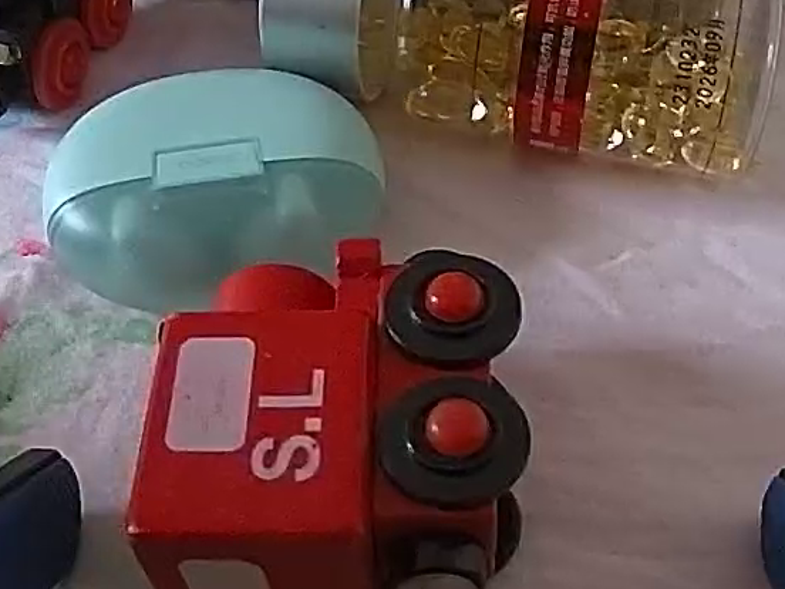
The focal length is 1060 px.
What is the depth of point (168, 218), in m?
0.17
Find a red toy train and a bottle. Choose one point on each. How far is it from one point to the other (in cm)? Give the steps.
Red toy train: pixel (330, 458), depth: about 12.7 cm
Bottle: pixel (559, 41), depth: about 17.7 cm
Difference across the image: about 6.9 cm
Depth difference = 17.7 - 12.7 = 5.0 cm
Distance = sqrt(difference across the image^2 + depth difference^2) = sqrt(6.9^2 + 5.0^2) = 8.5 cm
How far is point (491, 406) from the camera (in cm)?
13.2
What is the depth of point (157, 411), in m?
0.13
